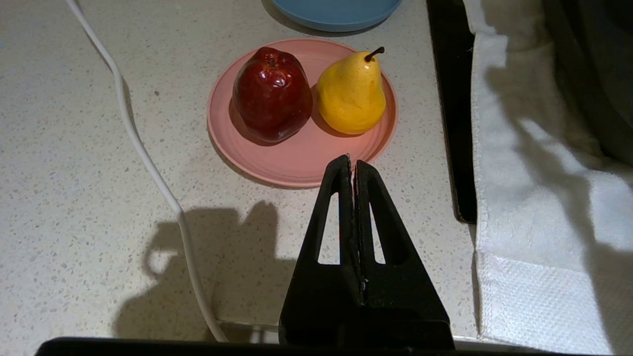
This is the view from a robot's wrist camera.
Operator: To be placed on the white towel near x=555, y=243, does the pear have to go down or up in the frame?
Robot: down
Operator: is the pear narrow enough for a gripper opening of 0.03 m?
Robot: no
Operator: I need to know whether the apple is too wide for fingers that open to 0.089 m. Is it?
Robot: no
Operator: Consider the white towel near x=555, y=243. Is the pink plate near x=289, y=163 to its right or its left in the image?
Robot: left
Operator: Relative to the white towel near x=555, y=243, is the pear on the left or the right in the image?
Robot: left
